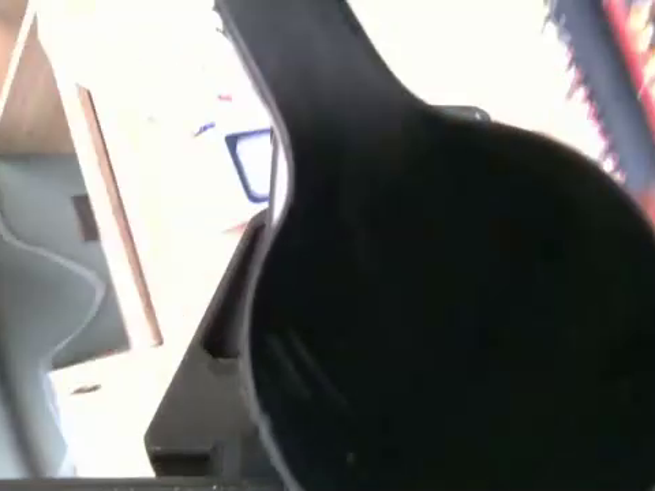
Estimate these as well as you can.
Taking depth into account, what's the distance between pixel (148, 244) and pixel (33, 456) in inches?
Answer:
28.0
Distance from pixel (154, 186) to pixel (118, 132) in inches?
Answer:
2.4
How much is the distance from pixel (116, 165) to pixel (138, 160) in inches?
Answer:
0.8
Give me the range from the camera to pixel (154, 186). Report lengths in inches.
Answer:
17.2
